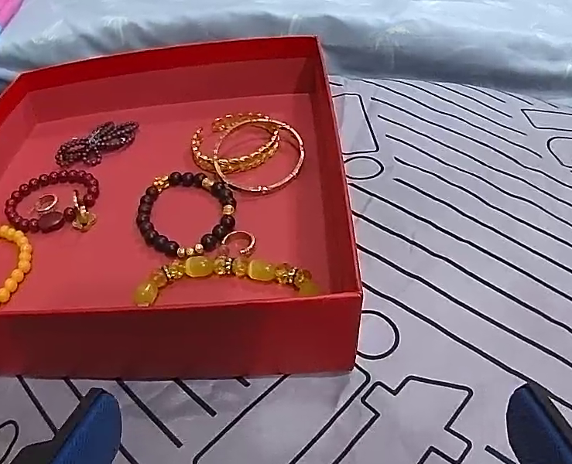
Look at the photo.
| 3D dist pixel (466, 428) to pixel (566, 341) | 68mm |
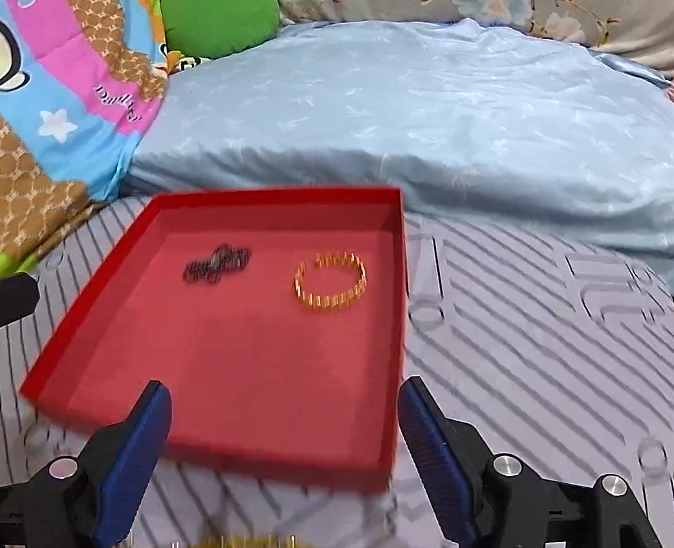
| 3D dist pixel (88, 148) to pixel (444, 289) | 510mm |
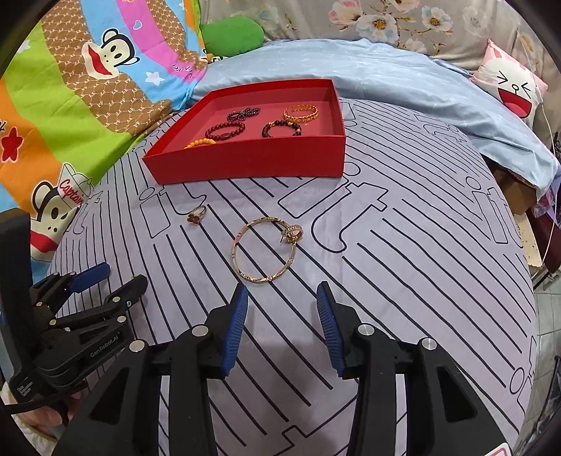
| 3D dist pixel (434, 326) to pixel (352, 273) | 80mm |
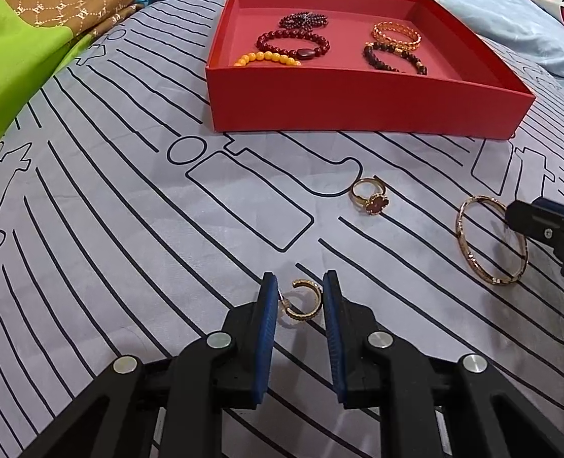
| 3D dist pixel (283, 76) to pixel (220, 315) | 128mm |
